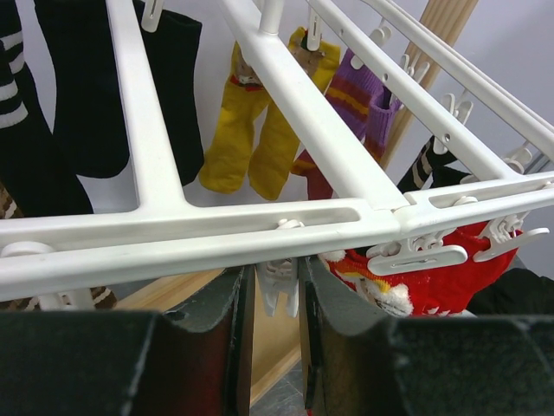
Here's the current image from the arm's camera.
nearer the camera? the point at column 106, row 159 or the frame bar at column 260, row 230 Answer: frame bar at column 260, row 230
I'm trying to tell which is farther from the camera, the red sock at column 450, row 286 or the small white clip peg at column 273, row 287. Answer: red sock
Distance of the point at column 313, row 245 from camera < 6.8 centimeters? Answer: No.
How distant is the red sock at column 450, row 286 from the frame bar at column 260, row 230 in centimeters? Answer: 19.9
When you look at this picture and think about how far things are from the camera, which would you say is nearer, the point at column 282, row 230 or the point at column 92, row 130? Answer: point at column 282, row 230
